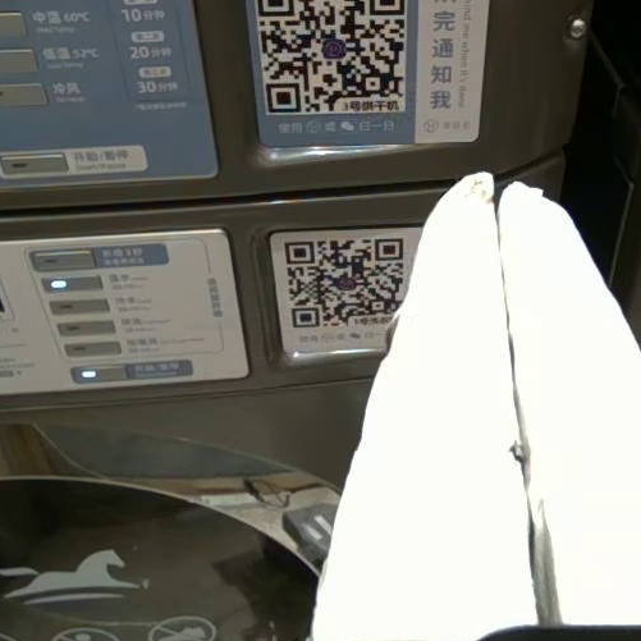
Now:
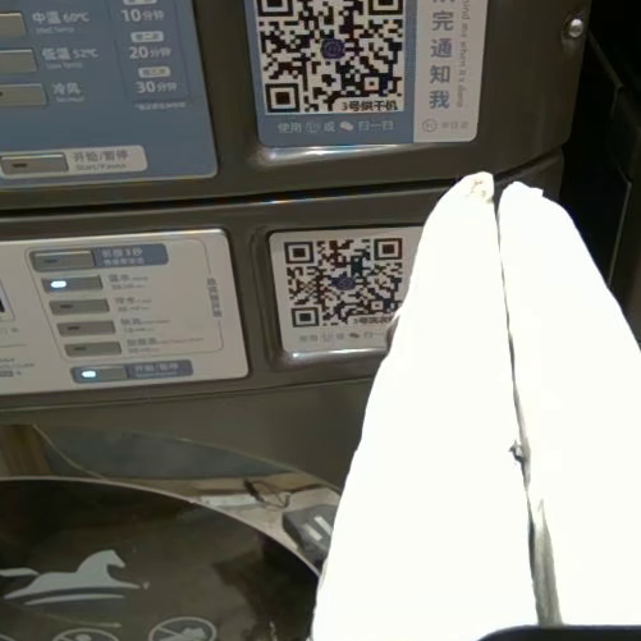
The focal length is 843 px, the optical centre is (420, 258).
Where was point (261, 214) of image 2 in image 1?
[262, 214]
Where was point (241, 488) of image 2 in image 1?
[240, 487]
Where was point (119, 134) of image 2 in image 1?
[120, 134]
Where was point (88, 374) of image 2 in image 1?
[88, 374]
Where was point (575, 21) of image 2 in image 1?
[576, 21]
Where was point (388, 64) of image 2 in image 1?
[389, 64]
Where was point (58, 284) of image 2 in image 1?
[58, 284]
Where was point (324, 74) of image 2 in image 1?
[325, 74]
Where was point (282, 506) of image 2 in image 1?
[282, 505]
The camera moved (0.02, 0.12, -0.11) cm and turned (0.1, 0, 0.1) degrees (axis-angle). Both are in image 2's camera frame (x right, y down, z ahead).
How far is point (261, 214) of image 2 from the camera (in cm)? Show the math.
In image 1: (262, 214)
Lens distortion: small
Without the rotation = (262, 214) rotated by (-0.1, 0, -0.1) degrees = (262, 216)
Disparity in y = 216 - 214 = 2 px, too small to triangulate
Depth by eye ≈ 40.3 cm
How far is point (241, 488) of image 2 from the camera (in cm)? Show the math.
In image 1: (240, 487)
Lens distortion: small
Without the rotation = (240, 487) rotated by (-0.1, 0, -0.1) degrees = (240, 489)
Disparity in x = 240 - 241 = -1 px, too small to triangulate
Depth by eye ≈ 55.6 cm
